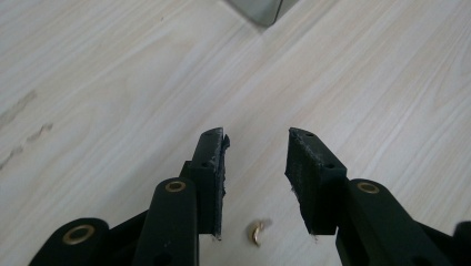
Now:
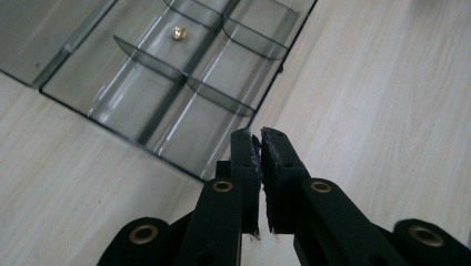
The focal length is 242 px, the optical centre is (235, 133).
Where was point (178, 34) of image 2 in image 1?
out of view
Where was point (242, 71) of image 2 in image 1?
out of view
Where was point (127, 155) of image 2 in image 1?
out of view
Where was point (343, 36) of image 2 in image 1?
out of view
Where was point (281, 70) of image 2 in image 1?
out of view
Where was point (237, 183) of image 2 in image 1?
on the gripper
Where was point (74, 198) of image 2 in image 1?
[142, 10]
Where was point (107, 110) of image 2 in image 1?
out of view
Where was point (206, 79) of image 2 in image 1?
out of view
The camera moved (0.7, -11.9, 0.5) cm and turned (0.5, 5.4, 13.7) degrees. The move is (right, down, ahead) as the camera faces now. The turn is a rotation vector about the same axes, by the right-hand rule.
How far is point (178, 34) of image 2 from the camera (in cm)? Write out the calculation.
Same point in image 1: out of view, so can't triangulate
Depth by eye ≈ 20.8 cm
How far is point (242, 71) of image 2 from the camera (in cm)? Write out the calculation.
Same point in image 1: out of view, so can't triangulate
Depth by eye ≈ 20.9 cm
